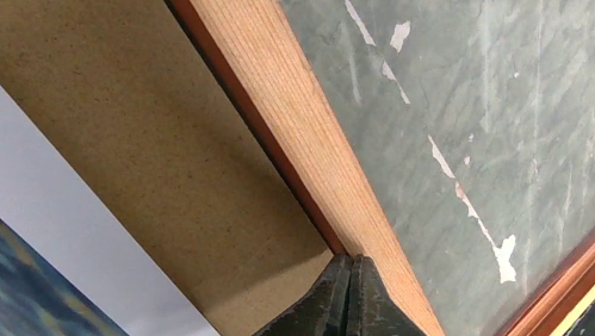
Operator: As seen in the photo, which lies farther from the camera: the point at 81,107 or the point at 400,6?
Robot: point at 400,6
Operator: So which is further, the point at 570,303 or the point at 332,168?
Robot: point at 570,303
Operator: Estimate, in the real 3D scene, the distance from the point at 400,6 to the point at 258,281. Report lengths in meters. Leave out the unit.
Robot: 0.087
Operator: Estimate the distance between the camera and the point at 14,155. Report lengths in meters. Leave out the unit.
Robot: 0.105
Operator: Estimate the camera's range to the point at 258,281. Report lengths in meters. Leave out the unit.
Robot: 0.147
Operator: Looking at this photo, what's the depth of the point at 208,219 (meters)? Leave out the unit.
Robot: 0.131
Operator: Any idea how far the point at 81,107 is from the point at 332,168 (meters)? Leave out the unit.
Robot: 0.055
